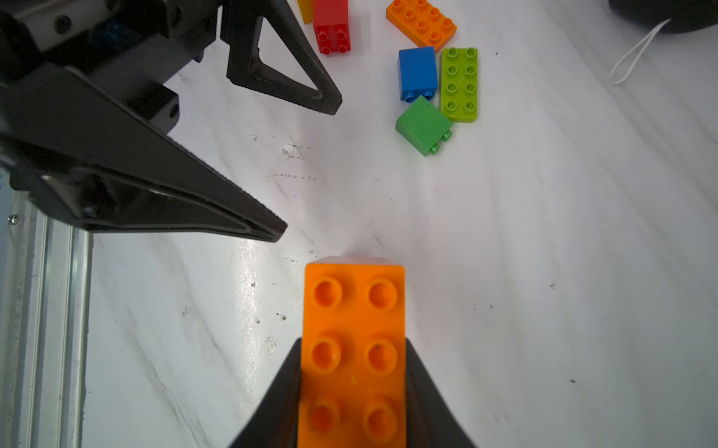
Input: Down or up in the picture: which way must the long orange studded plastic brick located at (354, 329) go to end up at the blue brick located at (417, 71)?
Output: up
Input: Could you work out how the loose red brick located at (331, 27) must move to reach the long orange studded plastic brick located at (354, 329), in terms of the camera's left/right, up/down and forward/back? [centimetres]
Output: right 1.7 cm, down 18.4 cm, back 15.2 cm
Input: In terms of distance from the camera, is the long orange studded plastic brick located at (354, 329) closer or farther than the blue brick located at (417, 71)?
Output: closer
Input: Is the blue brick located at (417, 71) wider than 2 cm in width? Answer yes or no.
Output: yes
